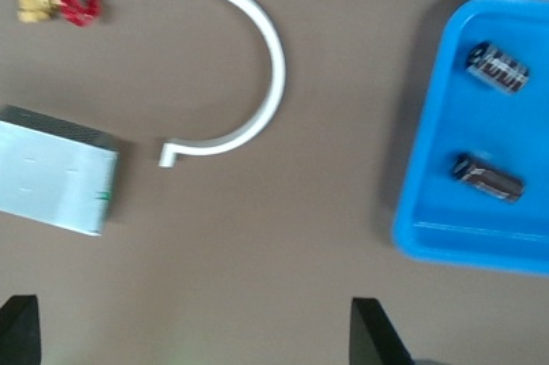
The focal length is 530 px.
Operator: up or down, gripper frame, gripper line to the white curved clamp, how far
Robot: Up: 1.1 centimeters
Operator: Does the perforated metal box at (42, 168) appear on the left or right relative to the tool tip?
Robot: Left
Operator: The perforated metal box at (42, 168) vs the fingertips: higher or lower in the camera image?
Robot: Higher
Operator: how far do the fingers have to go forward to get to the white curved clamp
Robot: About 34.6 centimeters
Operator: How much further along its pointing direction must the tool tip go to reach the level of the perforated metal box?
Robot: About 34.1 centimeters
